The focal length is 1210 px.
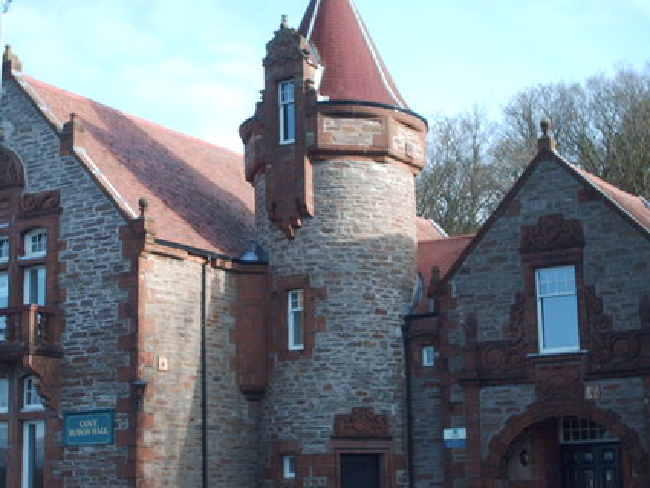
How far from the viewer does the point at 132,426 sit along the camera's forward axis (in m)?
25.0

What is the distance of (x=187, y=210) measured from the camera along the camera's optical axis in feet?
95.0

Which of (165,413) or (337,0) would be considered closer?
(165,413)

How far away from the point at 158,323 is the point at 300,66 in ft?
23.3

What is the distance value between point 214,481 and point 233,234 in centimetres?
632

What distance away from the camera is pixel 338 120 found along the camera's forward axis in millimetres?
28142

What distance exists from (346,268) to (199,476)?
18.8 ft

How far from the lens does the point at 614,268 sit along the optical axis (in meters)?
25.4

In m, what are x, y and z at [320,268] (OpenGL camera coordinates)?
(-0.11, -0.56, -27.79)

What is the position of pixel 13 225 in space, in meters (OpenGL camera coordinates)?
(-7.31, 0.43, -27.99)

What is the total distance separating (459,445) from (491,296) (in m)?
3.36

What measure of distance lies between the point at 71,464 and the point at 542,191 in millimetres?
11765

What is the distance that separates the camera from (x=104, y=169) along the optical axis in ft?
90.5

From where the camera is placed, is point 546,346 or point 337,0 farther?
point 337,0

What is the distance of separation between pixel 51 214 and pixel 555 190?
11335mm

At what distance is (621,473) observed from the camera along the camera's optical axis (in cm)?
2634

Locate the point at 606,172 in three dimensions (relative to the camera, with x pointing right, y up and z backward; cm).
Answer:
(1070, 274, -4631)

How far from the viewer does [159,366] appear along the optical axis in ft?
84.5

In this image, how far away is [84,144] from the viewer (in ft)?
91.5

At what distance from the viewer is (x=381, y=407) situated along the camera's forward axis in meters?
27.4
